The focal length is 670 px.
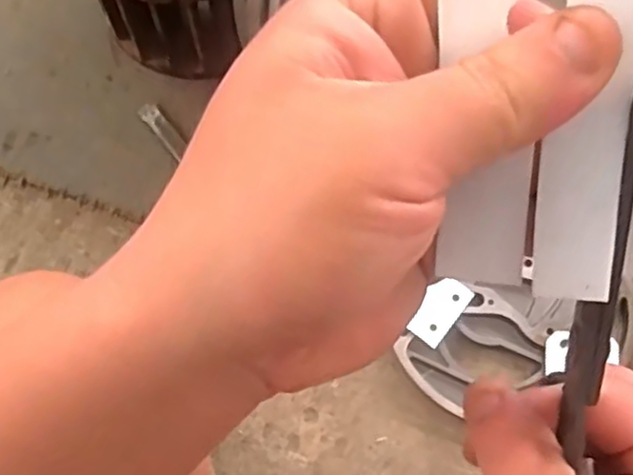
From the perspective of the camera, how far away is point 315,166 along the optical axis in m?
0.150

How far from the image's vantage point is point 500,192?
0.636ft

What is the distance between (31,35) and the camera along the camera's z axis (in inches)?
42.30

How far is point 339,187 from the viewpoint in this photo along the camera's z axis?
5.84 inches

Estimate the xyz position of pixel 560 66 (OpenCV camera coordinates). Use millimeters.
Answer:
(55, -38, 161)

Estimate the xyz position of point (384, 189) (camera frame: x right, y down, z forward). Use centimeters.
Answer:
(1.4, -0.9, 14.8)

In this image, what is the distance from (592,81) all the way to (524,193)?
0.037 meters

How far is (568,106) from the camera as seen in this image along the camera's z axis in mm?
166

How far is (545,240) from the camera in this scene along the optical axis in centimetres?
18.6

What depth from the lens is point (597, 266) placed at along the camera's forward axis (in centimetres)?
18.3

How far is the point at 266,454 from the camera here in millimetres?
848

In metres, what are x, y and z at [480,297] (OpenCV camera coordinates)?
(0.218, 0.085, 0.896)

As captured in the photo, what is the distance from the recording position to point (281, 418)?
0.866m
